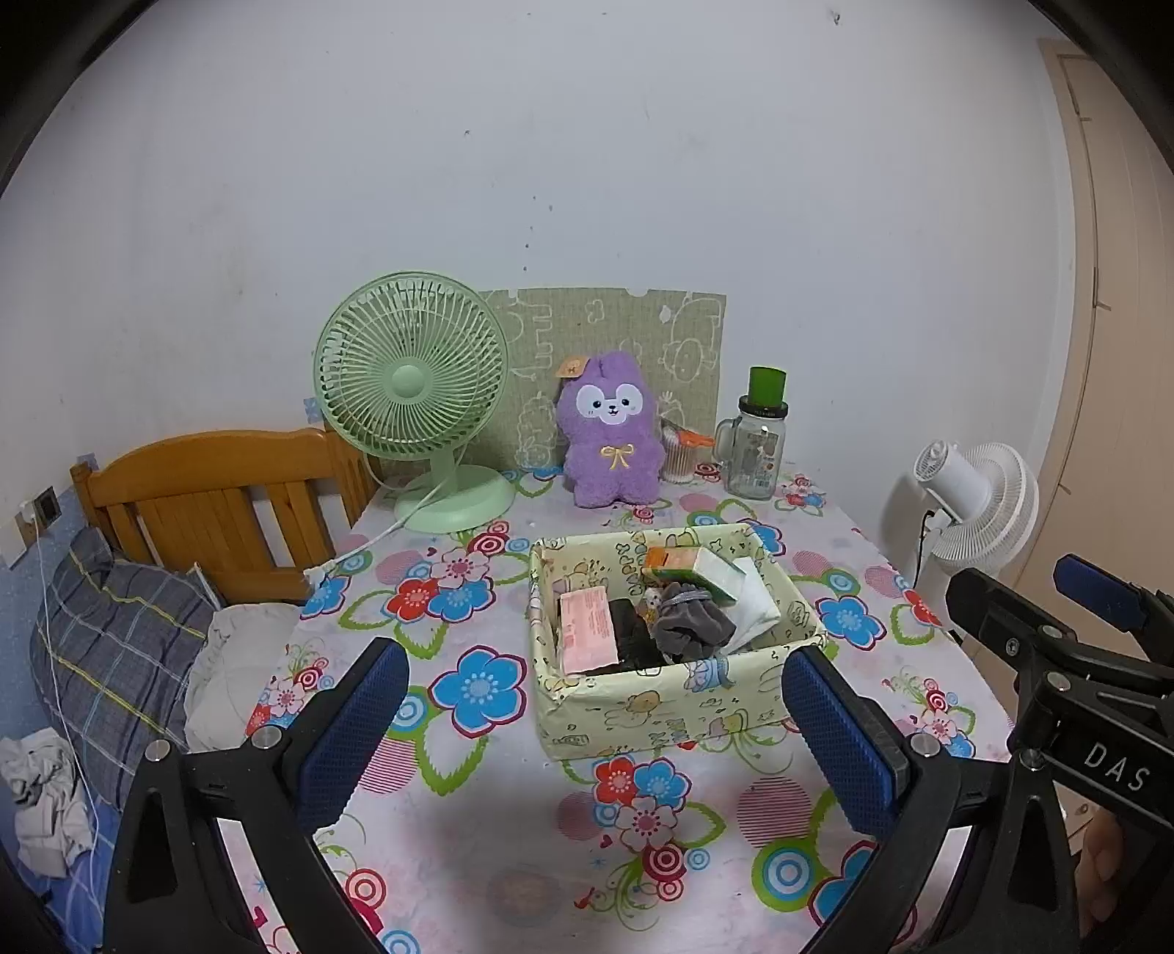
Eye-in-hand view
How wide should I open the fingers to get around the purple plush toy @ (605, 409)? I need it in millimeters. Best guess: 122 millimeters.
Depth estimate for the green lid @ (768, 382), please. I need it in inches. Somewhere near 22.2 inches.
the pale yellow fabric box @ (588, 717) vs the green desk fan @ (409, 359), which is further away The green desk fan sits farther back.
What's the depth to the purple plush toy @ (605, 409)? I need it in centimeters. Looks like 60.0 centimeters.
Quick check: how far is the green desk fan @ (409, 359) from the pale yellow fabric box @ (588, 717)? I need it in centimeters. Approximately 36.8 centimeters.
